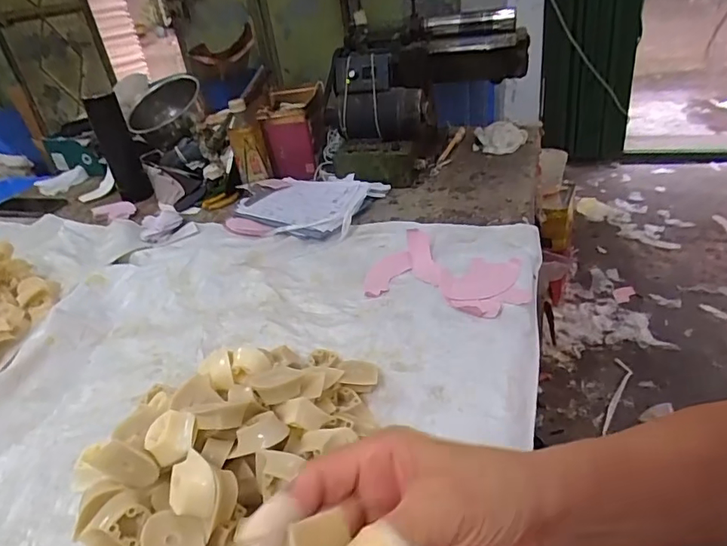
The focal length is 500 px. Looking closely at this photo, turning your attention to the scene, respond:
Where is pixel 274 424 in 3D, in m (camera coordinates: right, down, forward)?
(-0.075, 0.127, 0.421)

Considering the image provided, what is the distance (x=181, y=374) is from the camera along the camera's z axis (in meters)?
0.59

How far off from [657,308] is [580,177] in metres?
1.01

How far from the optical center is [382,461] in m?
0.24

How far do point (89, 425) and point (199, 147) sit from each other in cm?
70.2

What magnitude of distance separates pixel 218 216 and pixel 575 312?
1210mm

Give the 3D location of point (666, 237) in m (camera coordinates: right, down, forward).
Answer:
(1.154, -0.134, 1.918)

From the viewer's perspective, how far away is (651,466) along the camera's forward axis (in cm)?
26.6

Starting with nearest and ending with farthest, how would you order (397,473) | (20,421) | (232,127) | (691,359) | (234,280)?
(397,473)
(20,421)
(234,280)
(232,127)
(691,359)

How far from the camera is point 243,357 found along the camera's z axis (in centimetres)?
49.8

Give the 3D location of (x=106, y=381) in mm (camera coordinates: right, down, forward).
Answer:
(-304, 128, 596)

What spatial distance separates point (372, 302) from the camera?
0.65 metres

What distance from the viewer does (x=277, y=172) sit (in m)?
1.01

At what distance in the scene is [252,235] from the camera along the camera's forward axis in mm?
840

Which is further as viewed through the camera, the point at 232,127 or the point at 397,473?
the point at 232,127

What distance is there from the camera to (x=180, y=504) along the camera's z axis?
0.36 meters

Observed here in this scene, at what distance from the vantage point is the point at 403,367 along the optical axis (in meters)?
0.56

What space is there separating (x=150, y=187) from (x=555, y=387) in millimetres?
1122

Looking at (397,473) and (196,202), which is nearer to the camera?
(397,473)

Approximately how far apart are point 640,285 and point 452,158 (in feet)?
3.50

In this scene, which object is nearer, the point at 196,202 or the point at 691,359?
the point at 196,202

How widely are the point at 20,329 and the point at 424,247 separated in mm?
575

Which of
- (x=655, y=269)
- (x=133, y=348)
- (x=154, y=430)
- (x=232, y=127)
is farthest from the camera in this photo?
(x=655, y=269)
